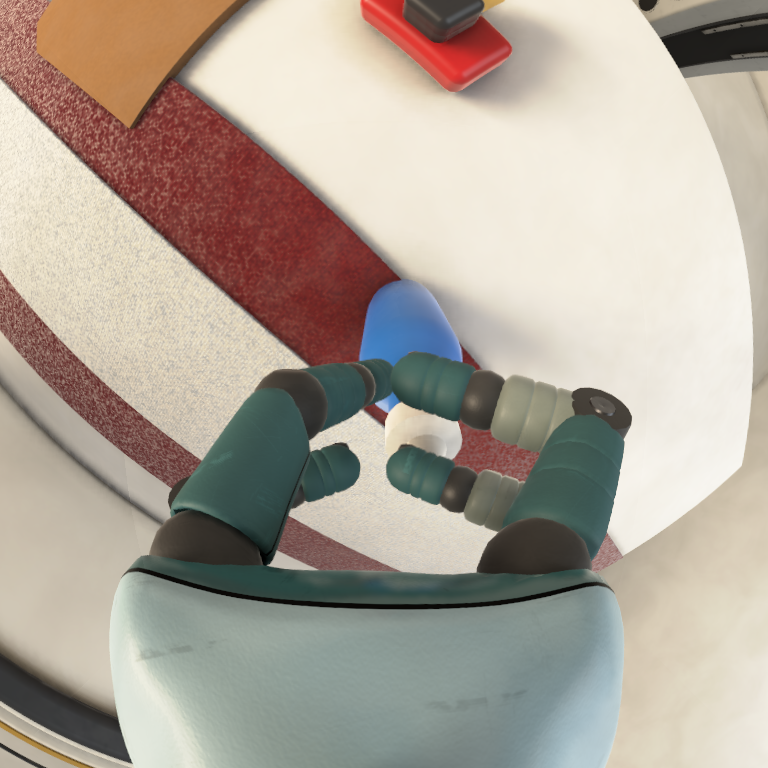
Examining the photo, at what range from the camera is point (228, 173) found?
221 mm

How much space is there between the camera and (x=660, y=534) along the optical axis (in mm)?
1404

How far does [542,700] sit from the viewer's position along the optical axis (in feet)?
0.066

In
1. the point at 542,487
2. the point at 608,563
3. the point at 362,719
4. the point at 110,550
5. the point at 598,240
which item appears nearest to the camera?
the point at 362,719

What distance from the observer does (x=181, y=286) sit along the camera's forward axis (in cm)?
26.8

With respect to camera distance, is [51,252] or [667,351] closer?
[51,252]

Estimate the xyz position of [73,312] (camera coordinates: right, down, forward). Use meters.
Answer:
(-0.369, -0.085, 0.271)

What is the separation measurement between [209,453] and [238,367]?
28.7 centimetres

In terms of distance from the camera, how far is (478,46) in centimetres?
14.4

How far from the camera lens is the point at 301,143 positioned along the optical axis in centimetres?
21.9

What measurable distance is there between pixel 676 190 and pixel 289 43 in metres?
0.400

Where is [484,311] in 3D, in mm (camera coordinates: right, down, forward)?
(95, -69, 303)

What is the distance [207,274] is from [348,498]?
1.049 ft

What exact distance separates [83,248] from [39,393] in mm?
326

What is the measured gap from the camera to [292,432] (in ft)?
0.210

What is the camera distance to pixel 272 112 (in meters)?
0.202

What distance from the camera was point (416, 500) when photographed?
1.410 ft

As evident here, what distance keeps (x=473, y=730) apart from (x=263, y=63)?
1.158 feet

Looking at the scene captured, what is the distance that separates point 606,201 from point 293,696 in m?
0.369

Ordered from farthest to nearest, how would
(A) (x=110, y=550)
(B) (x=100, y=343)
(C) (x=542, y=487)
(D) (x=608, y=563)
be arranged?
(D) (x=608, y=563) > (A) (x=110, y=550) > (B) (x=100, y=343) > (C) (x=542, y=487)

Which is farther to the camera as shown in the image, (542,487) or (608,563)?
(608,563)

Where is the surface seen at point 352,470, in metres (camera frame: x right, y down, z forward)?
(-0.010, 0.029, 0.108)

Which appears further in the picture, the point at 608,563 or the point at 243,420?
the point at 608,563
